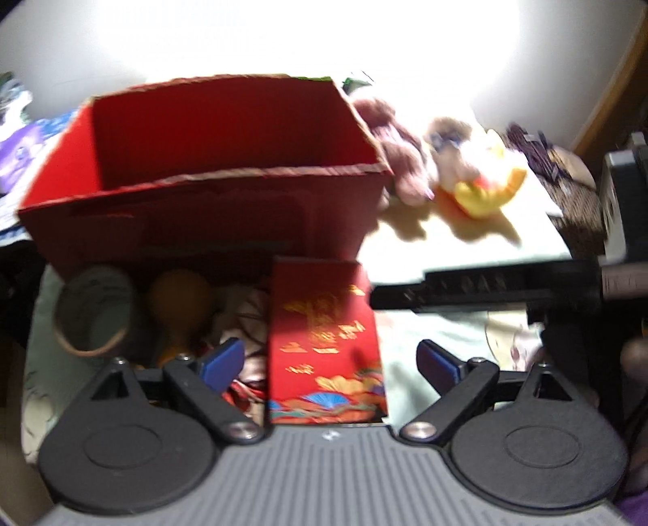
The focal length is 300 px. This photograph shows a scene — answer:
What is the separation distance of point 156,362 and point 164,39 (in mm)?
725

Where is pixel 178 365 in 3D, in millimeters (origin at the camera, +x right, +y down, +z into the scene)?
(-54, 33, 90)

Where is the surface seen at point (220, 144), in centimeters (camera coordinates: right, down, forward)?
(-13.5, -14.9, 31.8)

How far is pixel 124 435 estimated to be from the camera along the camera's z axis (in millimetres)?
48

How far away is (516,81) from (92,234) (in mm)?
1007

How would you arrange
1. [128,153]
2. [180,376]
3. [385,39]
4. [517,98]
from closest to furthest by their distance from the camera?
[180,376]
[128,153]
[385,39]
[517,98]

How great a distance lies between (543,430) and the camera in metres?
0.052

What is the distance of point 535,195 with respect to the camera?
478 millimetres

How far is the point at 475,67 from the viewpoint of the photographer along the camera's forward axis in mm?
618

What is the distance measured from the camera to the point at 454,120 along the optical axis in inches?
12.89

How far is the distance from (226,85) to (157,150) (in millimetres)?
123

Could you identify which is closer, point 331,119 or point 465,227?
point 331,119

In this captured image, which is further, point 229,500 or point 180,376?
point 180,376

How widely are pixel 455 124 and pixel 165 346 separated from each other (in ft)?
1.309

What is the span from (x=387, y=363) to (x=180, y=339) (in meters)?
0.175

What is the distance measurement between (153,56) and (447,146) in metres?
0.715

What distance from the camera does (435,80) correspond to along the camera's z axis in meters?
0.660

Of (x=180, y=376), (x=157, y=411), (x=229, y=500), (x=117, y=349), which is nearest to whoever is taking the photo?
(x=229, y=500)

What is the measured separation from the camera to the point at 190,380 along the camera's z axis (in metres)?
0.082

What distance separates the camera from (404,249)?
0.327 m

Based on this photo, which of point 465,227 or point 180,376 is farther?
point 465,227

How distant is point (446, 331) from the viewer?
0.276 metres

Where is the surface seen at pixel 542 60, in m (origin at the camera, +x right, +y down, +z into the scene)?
(0.615, -0.625, 0.570)
